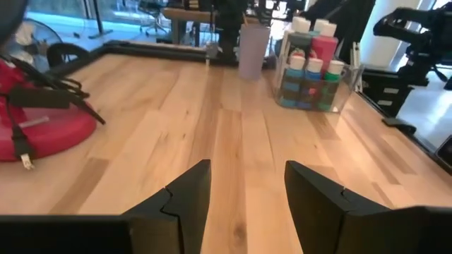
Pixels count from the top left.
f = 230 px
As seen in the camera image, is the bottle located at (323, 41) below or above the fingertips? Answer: above
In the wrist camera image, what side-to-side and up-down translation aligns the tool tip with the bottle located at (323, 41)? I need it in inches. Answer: right 7.0, up 2.5
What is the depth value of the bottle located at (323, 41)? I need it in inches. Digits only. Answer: 17.6
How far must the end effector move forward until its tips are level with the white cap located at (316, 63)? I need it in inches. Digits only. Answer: 14.4
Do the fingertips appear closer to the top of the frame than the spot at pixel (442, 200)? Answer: yes
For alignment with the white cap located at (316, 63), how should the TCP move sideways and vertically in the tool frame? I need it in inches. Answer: right 6.3, up 1.0
